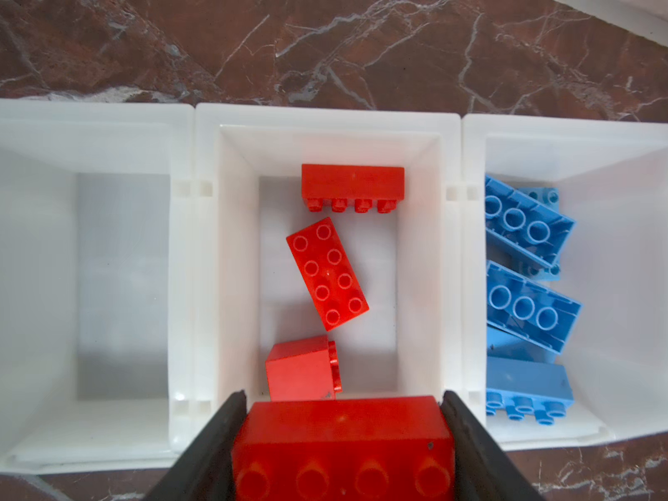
Depth of the spot at pixel x=299, y=251 from the viewer? From the lens, the spot at pixel x=299, y=251 is about 18.1 cm away.
Depth of the spot at pixel x=73, y=241 from the viewer? From the lens, the spot at pixel x=73, y=241 is about 19.4 cm away.
Depth of the spot at pixel x=538, y=443 from the viewer? From the lens, the spot at pixel x=538, y=443 is about 17.2 cm away.
